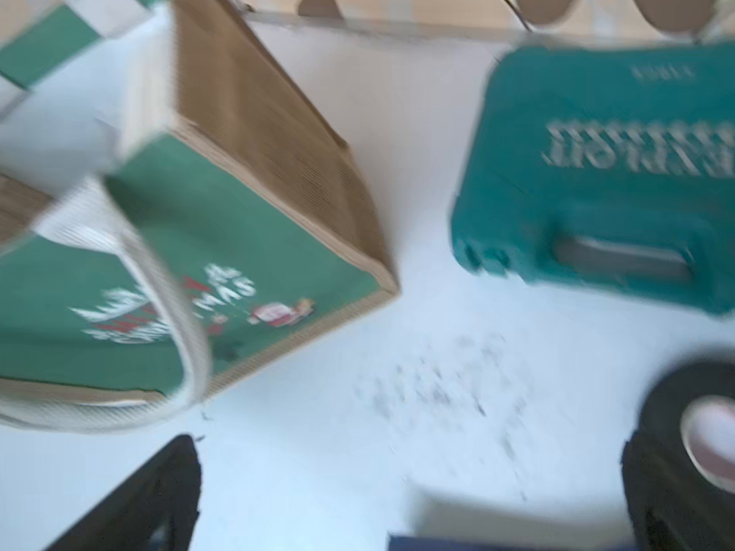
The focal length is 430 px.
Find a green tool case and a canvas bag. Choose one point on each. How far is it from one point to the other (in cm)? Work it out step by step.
Green tool case: at (665, 172), depth ≈ 28.5 cm
Canvas bag: at (227, 231), depth ≈ 24.9 cm
Gap across the image ≈ 27.9 cm
Depth gap = 28.5 - 24.9 = 3.6 cm
Distance = √(gap across the image² + depth gap²) = √(27.9² + 3.6²) = 28.1 cm
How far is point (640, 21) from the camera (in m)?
0.409
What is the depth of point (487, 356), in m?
0.329
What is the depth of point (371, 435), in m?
0.335
